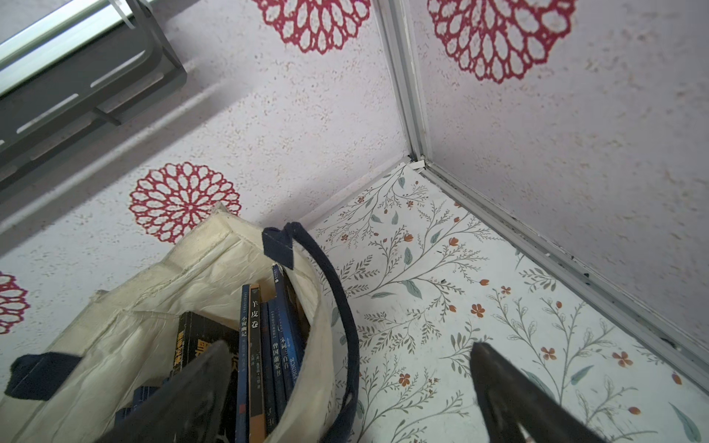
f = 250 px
**If a pan meant to centre the bag at pixel (122, 333) went the right way but far too far, which edge of the view would the bag at pixel (122, 333) drift toward, left or right?**
Right

**Suppose the bag at pixel (122, 333) gets bumped rightward in the photo. Does that move it toward the centre?**
Yes

